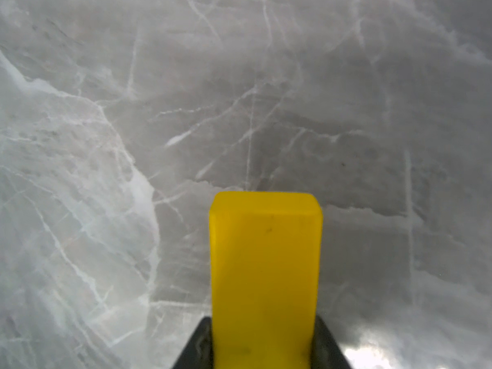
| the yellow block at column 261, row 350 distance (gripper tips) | 0.016 metres |
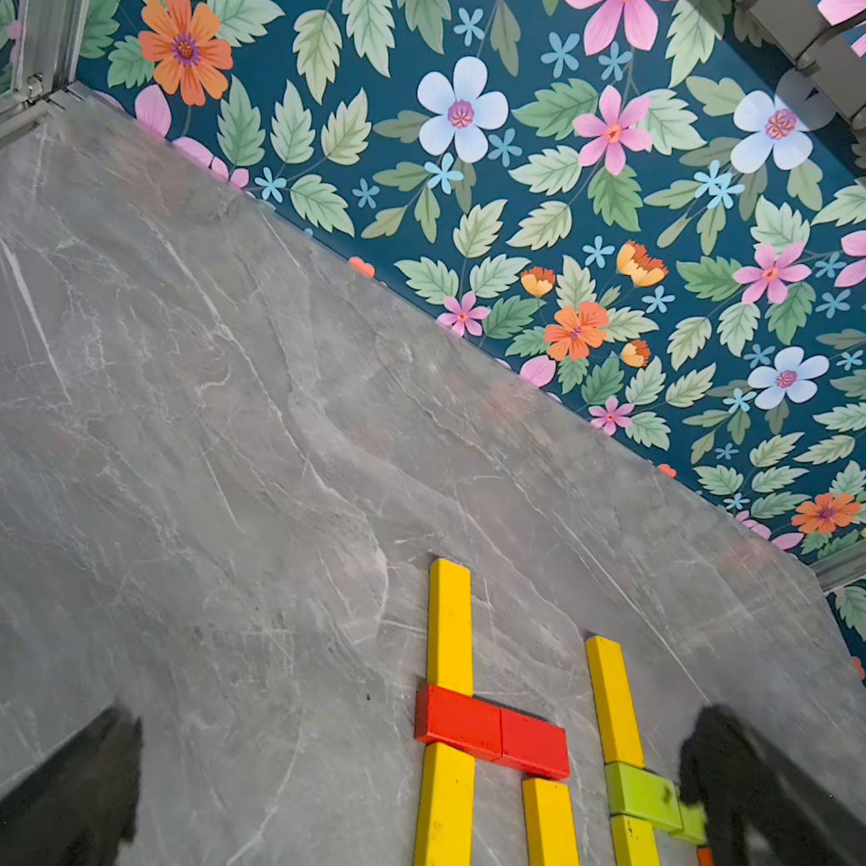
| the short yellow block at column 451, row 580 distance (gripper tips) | 0.336 metres |
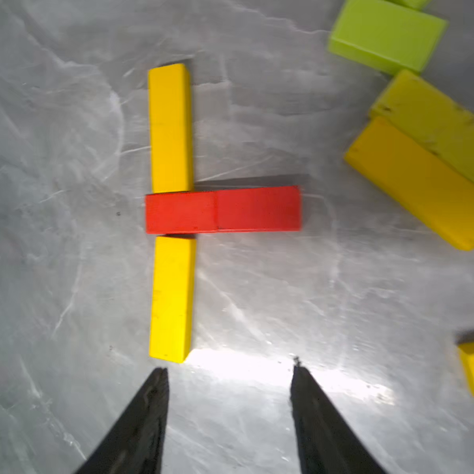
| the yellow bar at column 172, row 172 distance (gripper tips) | 0.149 metres |
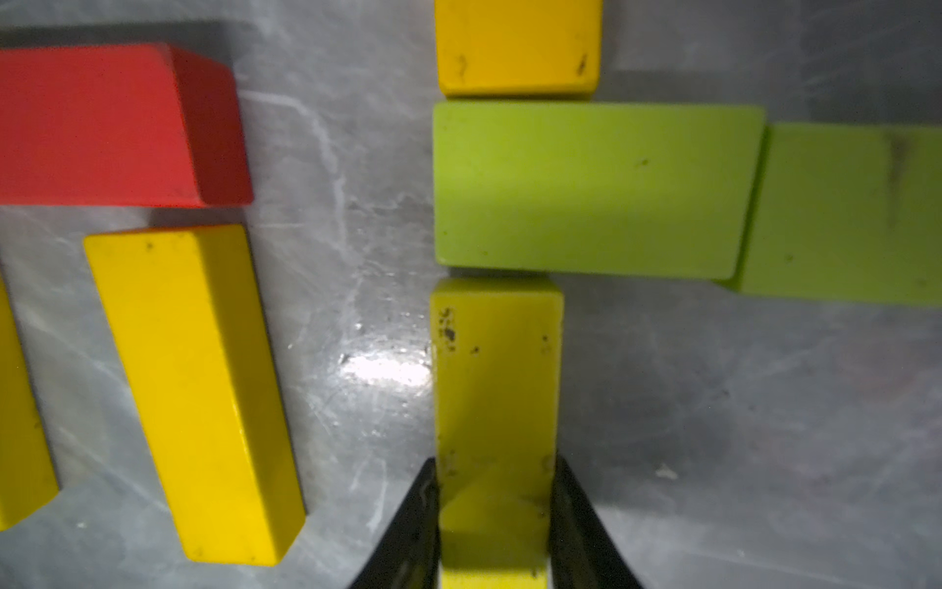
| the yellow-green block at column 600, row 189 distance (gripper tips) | 0.079 metres |
